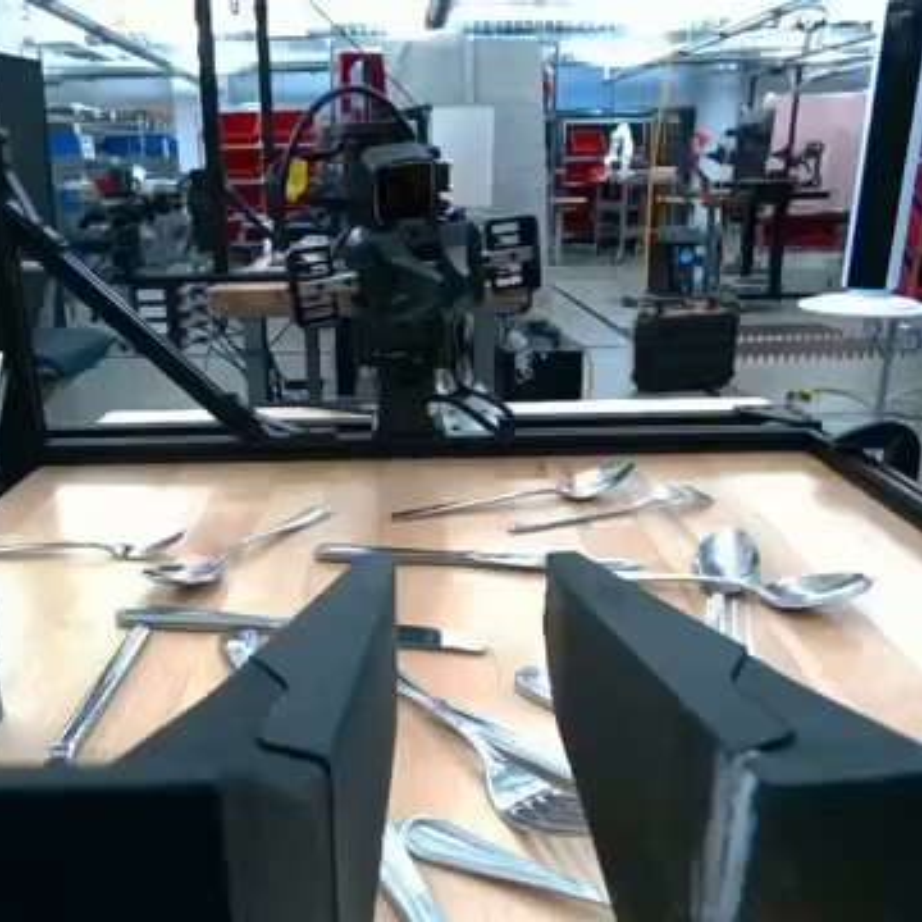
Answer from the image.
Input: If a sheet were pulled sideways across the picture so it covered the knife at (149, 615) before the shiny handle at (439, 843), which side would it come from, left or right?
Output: left
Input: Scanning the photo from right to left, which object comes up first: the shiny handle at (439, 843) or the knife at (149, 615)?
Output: the shiny handle
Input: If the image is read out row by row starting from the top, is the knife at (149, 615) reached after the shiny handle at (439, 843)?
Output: no
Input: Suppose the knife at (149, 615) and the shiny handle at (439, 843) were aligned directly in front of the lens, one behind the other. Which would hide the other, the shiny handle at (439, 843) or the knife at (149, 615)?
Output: the shiny handle
